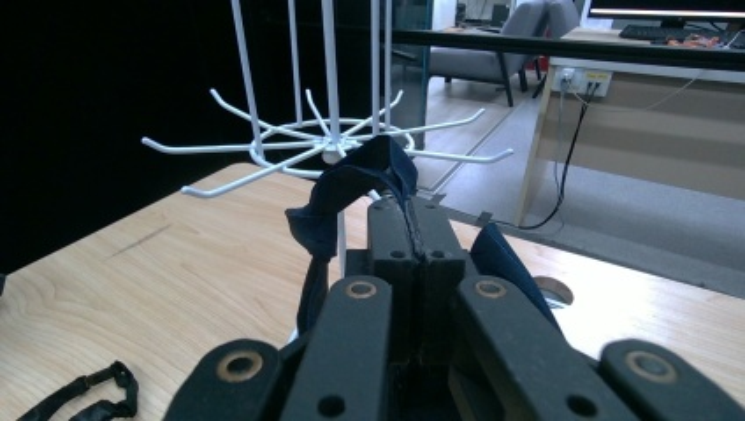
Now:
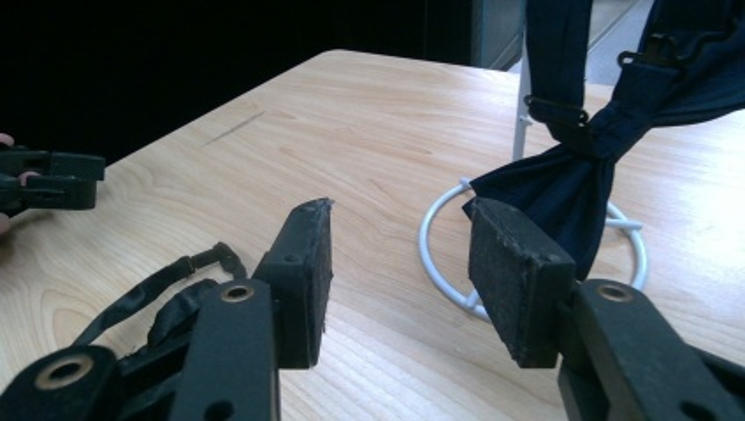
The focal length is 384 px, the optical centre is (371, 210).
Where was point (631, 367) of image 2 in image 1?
on the gripper
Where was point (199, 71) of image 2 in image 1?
[111, 156]
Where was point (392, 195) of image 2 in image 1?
[270, 313]
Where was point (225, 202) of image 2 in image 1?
[126, 318]
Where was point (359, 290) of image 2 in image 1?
hidden
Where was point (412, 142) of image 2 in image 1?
[293, 263]
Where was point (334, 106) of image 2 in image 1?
[235, 223]
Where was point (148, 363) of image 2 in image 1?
on the gripper
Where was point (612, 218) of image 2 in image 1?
hidden
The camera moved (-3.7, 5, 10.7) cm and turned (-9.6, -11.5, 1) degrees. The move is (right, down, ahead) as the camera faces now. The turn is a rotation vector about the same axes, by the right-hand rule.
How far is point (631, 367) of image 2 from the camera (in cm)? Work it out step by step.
Match in image 1: it moves with the camera, so can't triangulate
Depth ≈ 5.2 cm
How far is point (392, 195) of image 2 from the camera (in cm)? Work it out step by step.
Match in image 1: (270, 313)
Lens distortion: small
With the camera's turn undone = (270, 313) rotated by (9.6, 11.5, -1) degrees = (352, 245)
Disparity in y = 245 - 195 = 50 px
Pixels from centre = 245 - 210 = 35 px
Depth = (focal length × move down - pixels from centre × move ahead) / disparity = (384 × 5 - 35 × 10.7) / 50 = (1920 - 374.5) / 50 = 1545.5 / 50 = 30.9 cm
